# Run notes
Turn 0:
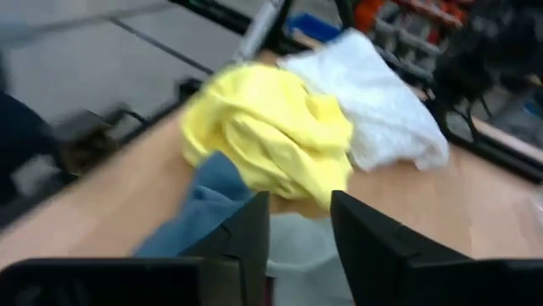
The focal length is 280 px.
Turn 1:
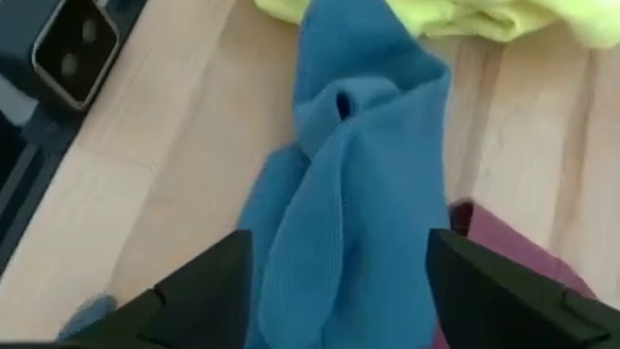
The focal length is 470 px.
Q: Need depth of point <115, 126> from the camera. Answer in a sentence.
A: I'd estimate 22.0 centimeters.
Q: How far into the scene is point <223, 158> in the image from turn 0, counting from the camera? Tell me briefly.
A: Roughly 27.0 centimeters.
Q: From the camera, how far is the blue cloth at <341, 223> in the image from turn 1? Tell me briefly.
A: Depth: 15.7 centimeters.
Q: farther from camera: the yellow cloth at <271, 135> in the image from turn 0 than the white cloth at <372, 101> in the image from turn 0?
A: No
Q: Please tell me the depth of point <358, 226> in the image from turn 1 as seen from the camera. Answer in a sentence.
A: That's 16.1 centimeters.
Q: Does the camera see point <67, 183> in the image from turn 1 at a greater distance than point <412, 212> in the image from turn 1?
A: Yes
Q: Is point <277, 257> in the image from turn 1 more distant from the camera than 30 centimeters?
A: No
